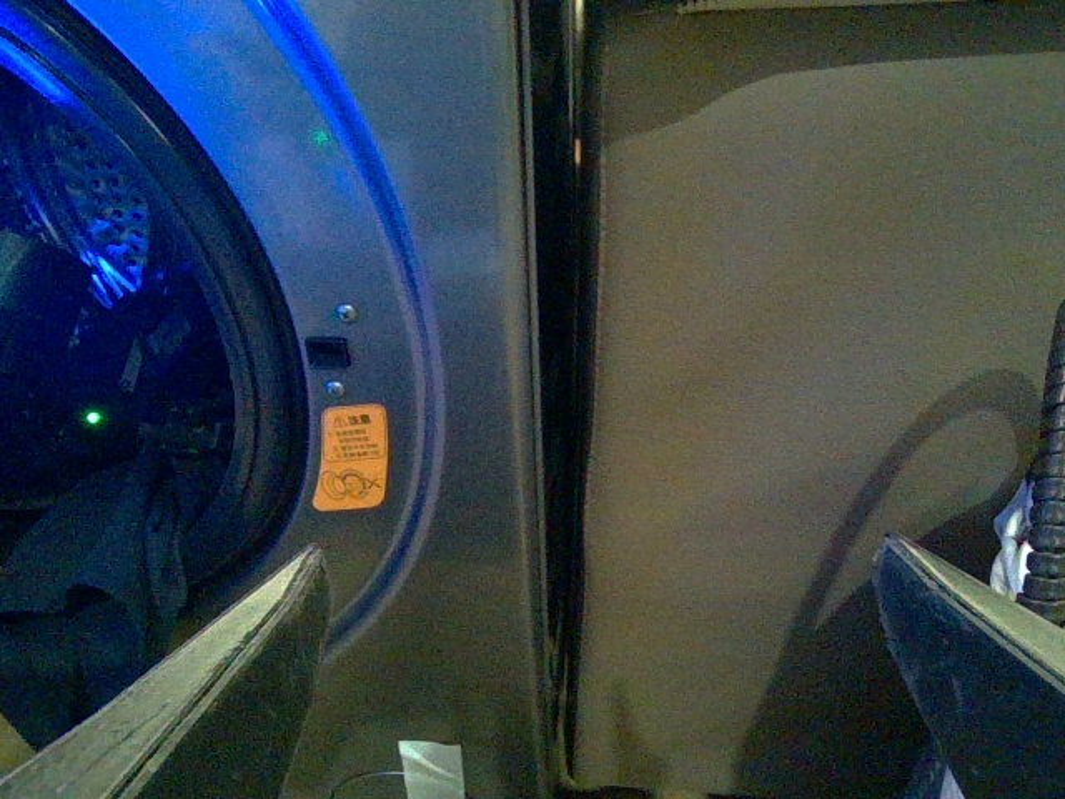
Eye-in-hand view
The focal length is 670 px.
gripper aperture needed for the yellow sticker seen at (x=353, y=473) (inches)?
around 1.3 inches

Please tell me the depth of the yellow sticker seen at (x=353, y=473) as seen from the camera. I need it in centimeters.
around 32.3 centimeters

